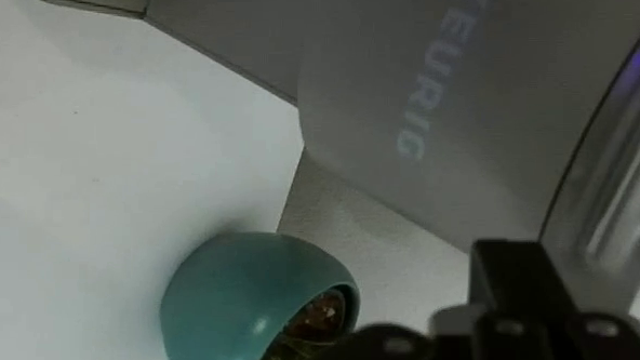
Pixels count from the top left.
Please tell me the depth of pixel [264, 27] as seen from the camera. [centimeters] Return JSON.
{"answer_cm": 38.6}
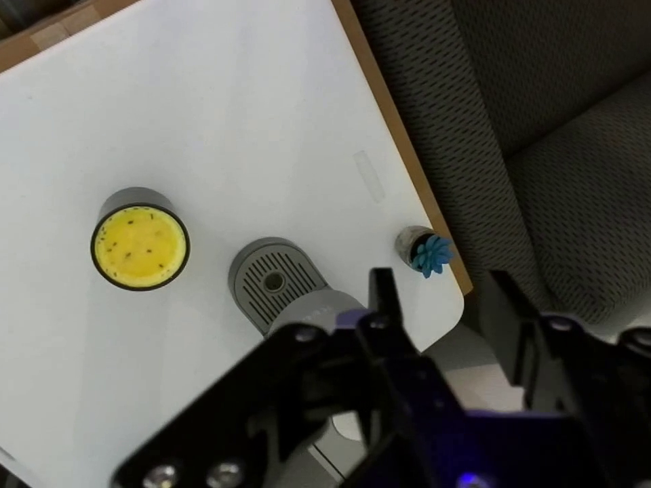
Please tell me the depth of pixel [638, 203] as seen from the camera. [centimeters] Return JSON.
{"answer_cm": 89.4}
